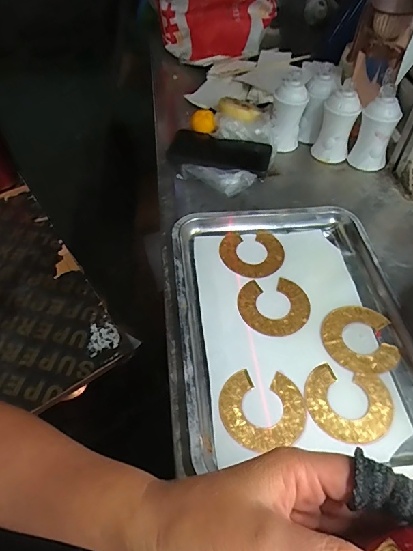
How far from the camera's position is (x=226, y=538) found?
0.555ft

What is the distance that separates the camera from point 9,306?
63.8 cm

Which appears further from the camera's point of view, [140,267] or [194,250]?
[140,267]

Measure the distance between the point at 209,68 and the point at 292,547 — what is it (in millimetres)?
860

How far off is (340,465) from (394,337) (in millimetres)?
270

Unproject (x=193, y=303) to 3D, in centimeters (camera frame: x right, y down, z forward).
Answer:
(-1.5, 3.3, 44.6)

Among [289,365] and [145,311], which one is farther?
[145,311]

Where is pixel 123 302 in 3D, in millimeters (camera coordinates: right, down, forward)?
(-332, 110, 1522)

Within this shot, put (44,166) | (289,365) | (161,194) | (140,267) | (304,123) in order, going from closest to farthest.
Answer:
(289,365)
(161,194)
(304,123)
(44,166)
(140,267)

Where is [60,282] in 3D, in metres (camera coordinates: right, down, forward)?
(-0.256, 0.013, 0.670)

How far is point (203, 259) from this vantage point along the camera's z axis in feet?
1.63

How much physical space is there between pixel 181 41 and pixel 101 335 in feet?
2.19

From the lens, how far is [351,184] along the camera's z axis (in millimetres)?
629

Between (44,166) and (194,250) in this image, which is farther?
(44,166)

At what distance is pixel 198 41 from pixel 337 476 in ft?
2.94

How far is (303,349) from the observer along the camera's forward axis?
422 mm

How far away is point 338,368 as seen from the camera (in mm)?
408

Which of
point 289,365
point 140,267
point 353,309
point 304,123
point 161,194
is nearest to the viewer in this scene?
point 289,365

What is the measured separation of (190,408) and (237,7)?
0.81 meters

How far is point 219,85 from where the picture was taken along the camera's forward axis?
31.46 inches

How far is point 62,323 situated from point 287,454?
1.593 ft

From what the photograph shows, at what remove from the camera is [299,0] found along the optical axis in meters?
1.08

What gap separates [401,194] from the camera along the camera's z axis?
0.60 m
